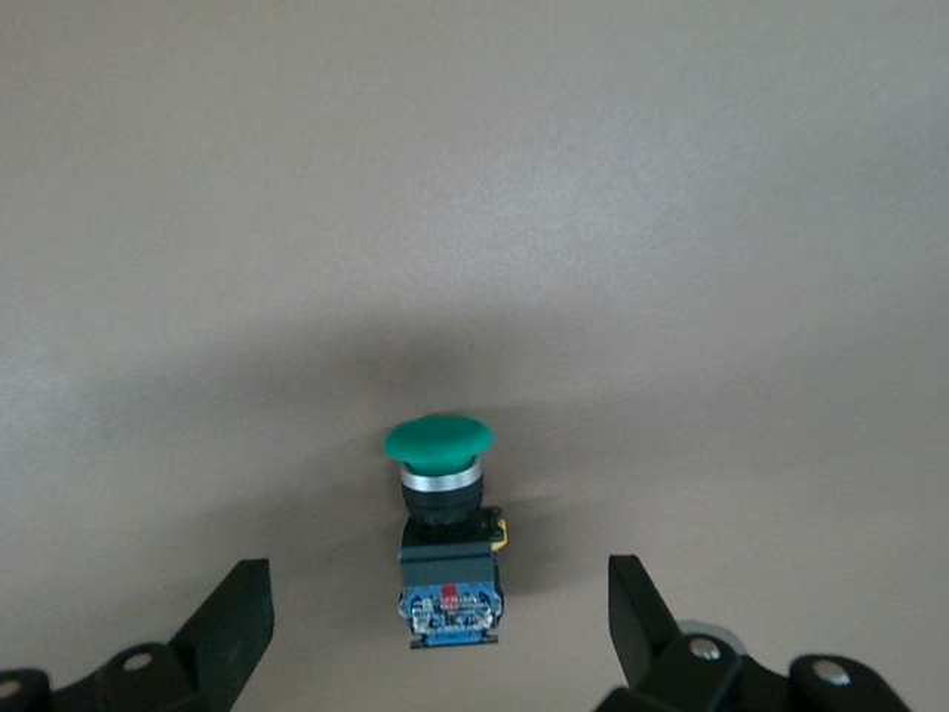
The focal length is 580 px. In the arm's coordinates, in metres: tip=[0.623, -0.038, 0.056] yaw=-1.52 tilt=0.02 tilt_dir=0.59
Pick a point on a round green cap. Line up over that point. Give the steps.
Round green cap: at (436, 445)
Spot straight below the gripper: (447, 515)
Gap right in the image ≈ -0.004 m
Gap up in the image ≈ 0.024 m
Image right, in the arm's axes = (cos(yaw), sin(yaw)) = (cos(-1.52), sin(-1.52)) = (0.051, -0.999)
Image up, in the arm's axes = (-sin(yaw), cos(yaw)) = (0.999, 0.051)
Move = gap right * image right + gap up * image up = -0.004 * (0.051, -0.999) + 0.024 * (0.999, 0.051) = (0.024, 0.005) m
Target = tip + move = (0.623, -0.038) + (0.024, 0.005) = (0.647, -0.033) m
Length of the move = sqrt(0.024^2 + 0.005^2) = 0.025 m
Already lined up (within 0.02 m)? 0.025 >= 0.02, so no
